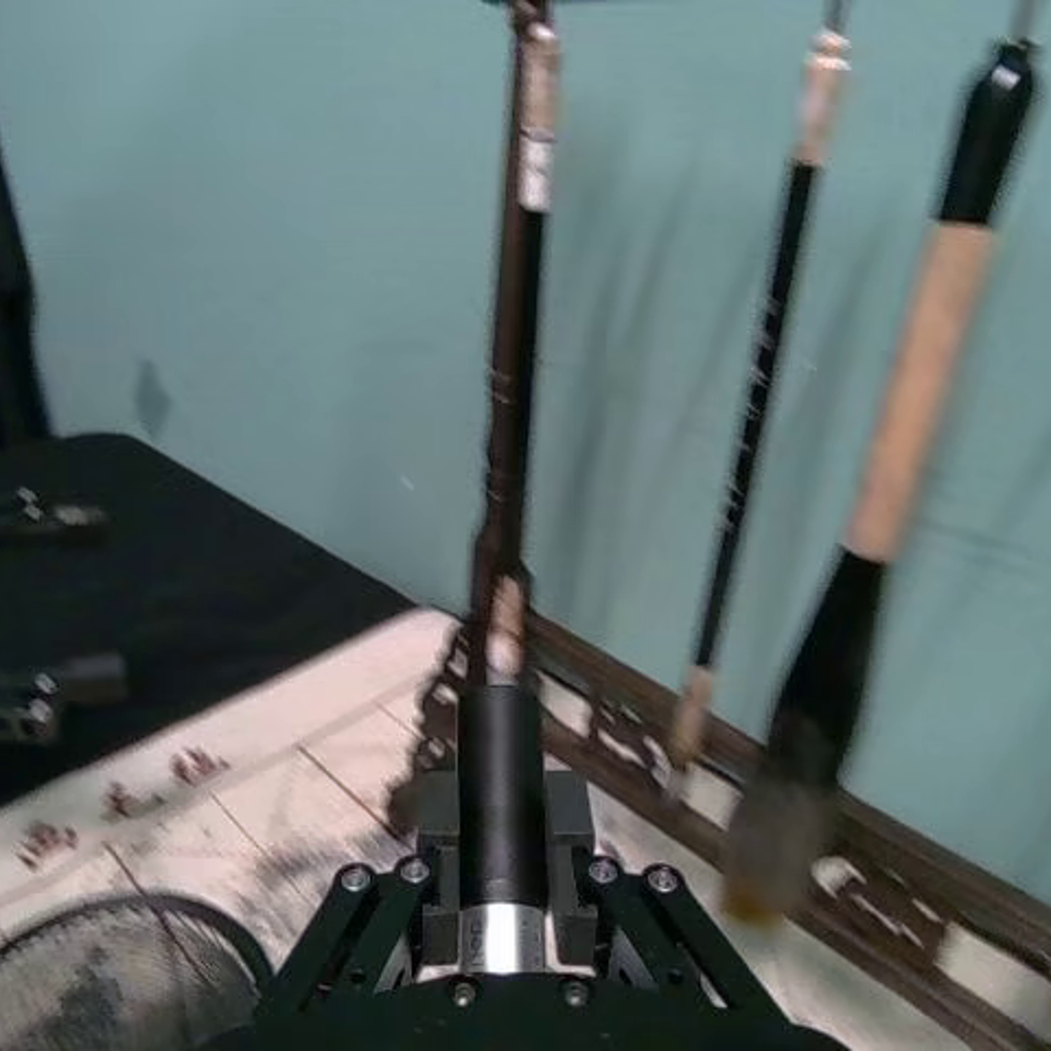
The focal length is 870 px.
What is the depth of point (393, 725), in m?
0.45
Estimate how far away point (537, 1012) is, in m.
0.11
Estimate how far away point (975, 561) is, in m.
0.32
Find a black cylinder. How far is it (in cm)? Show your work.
Position in the image: (498, 721)
Edge pixels: (500, 684), (504, 901)
Size in pixels = sqrt((504 - 500)**2 + (901 - 684)**2) = 217 px
True size ~ 3.9 cm
Depth = focal length * true size / size in pixels = 870 * 3.9 / 217 = 15.6 cm
